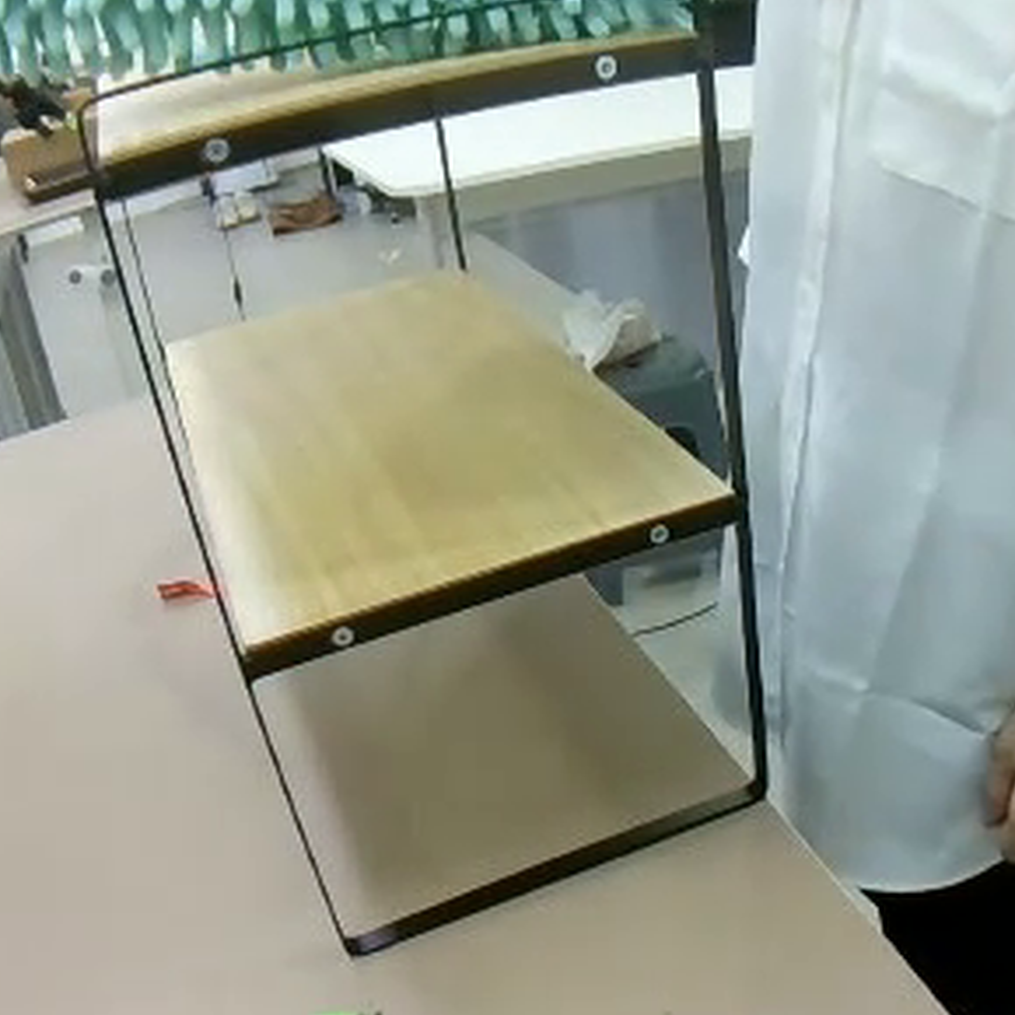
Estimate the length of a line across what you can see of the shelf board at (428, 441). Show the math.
Real size ≈ 19.9 cm
Endpoints: (200, 516), (602, 385)
Size in pixels = sqrt((602 - 200)^2 + (516 - 385)^2) = 423 px
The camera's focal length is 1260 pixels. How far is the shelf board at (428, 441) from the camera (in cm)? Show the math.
Distance from the camera = focal length * real size / size in pixels = 1260 * 19.9 / 423 = 59.3 cm
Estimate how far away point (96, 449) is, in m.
1.031
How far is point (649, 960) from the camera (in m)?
0.513
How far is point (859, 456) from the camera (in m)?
0.665
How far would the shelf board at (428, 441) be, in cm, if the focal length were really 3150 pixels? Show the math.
Distance from the camera = focal length * real size / size in pixels = 3150 * 19.9 / 423 = 148.2 cm
